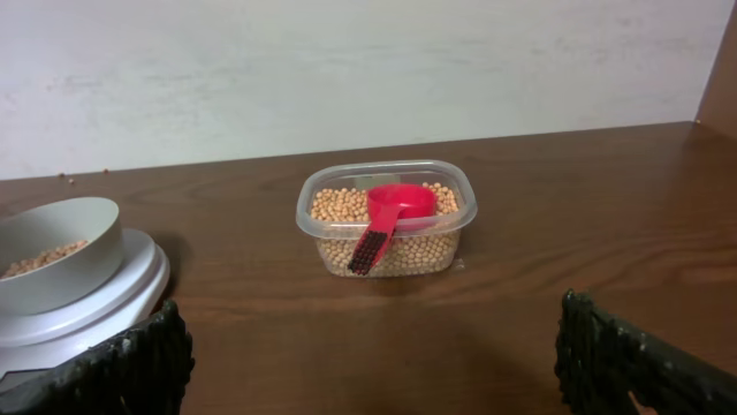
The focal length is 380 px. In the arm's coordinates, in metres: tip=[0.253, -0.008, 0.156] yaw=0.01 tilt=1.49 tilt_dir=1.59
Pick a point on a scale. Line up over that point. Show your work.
Scale: pixel (109, 302)
Going straight down, the gripper lands: below the picture
Gap right in the picture ≈ -0.219 m
Gap up in the picture ≈ 0.157 m
Picture right, in the arm's axes = (cos(yaw), sin(yaw)) = (cos(0.01), sin(0.01)) = (1.000, 0.010)
Picture up, in the arm's axes = (-sin(yaw), cos(yaw)) = (-0.010, 1.000)
Move = gap right × picture right + gap up × picture up = -0.219 × (1.000, 0.010) + 0.157 × (-0.010, 1.000) = (-0.221, 0.155) m
New position = tip + move = (0.253, -0.008) + (-0.221, 0.155) = (0.032, 0.147) m
Length of the move = √((-0.221)² + 0.155²) = 0.270 m
Lined up before moving (within 0.02 m)? 0.270 ≥ 0.02, so no
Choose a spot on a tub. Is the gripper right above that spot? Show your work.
Tub: pixel (317, 225)
Going straight down, the gripper lands: below the picture
Gap right in the picture ≈ -0.048 m
Gap up in the picture ≈ 0.194 m
Picture right, in the arm's axes = (cos(yaw), sin(yaw)) = (cos(0.01), sin(0.01)) = (1.000, 0.010)
Picture up, in the arm's axes = (-sin(yaw), cos(yaw)) = (-0.010, 1.000)
Move = gap right × picture right + gap up × picture up = -0.048 × (1.000, 0.010) + 0.194 × (-0.010, 1.000) = (-0.050, 0.194) m
New position = tip + move = (0.253, -0.008) + (-0.050, 0.194) = (0.203, 0.186) m
Length of the move = √((-0.050)² + 0.194²) = 0.200 m
Lined up (within 0.02 m)? 0.200 ≥ 0.02, so no
